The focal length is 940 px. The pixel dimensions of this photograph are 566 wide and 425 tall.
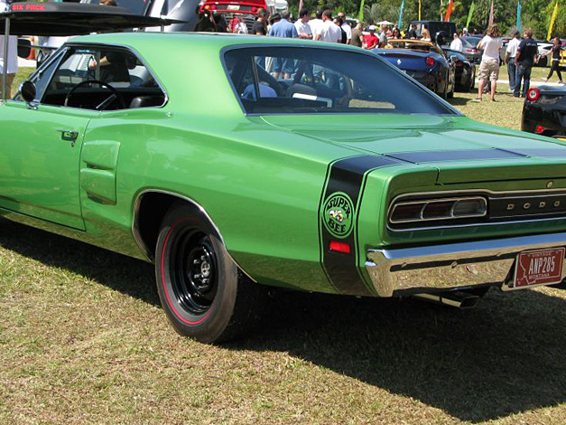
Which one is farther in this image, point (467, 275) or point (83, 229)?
point (83, 229)

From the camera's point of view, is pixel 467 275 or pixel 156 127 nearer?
pixel 467 275

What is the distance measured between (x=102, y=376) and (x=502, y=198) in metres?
1.90

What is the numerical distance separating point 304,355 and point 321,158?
1.18 metres

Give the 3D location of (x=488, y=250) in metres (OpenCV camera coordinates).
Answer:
(0.82, 0.15, 3.76)

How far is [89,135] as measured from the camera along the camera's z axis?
4.99 m

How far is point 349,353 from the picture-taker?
4595 mm

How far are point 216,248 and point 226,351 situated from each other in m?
0.53

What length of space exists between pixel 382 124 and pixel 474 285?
3.96ft

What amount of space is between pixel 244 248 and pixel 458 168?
3.29 feet

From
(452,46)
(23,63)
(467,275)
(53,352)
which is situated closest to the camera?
(467,275)

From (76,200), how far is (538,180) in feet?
8.09

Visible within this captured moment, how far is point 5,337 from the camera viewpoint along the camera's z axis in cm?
462

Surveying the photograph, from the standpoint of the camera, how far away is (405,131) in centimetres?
454

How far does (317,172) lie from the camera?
3745mm

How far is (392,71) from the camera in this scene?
17.7ft

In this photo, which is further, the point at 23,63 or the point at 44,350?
the point at 23,63

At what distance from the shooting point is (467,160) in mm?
3821

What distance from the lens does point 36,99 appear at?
18.9 feet

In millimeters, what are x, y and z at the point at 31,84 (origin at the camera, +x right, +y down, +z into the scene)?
(-1540, -782, 5778)

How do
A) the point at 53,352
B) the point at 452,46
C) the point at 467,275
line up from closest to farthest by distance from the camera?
the point at 467,275 < the point at 53,352 < the point at 452,46

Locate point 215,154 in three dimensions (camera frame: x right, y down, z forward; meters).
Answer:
(-0.30, -0.26, 4.21)

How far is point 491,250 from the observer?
148 inches
